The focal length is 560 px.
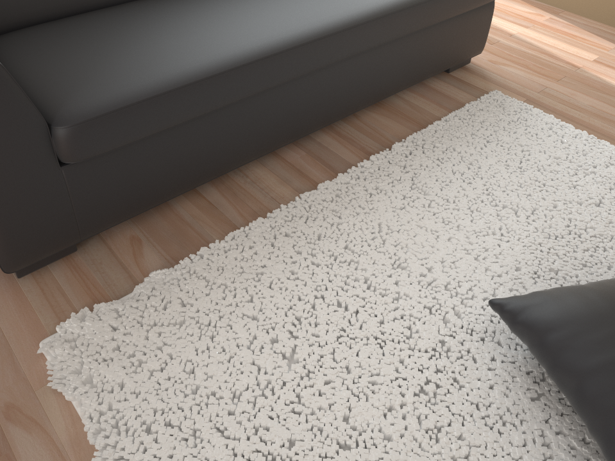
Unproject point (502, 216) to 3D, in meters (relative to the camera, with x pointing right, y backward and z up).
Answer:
(0.63, -1.82, 0.05)

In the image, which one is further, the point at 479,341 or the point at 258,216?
the point at 258,216

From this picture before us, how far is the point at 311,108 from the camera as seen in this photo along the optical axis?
198 centimetres

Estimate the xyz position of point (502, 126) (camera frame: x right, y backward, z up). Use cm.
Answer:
(77, -219, 41)

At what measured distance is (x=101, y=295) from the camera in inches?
62.0

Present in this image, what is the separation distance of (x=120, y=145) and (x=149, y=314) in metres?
0.45

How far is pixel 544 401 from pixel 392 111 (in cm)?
130

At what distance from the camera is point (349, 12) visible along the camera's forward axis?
1888 mm

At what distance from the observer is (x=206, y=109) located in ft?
5.32

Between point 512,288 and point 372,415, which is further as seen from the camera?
point 512,288

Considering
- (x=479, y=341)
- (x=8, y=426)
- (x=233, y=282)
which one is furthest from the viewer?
(x=233, y=282)

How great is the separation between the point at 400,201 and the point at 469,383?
0.65m

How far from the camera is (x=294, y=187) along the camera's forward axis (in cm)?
193

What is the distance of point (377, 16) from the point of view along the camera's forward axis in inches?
75.3

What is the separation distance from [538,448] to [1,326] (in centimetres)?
131

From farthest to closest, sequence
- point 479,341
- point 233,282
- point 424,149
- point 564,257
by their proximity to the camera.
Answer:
point 424,149 → point 564,257 → point 233,282 → point 479,341

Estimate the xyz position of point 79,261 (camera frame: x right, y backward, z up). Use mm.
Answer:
(-659, -1654, -89)

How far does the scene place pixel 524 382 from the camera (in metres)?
1.40

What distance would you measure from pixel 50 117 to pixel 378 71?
123 cm

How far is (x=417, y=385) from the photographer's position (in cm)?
138

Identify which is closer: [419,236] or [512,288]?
[512,288]

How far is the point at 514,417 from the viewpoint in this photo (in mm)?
1338

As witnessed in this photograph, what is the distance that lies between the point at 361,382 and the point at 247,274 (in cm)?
43
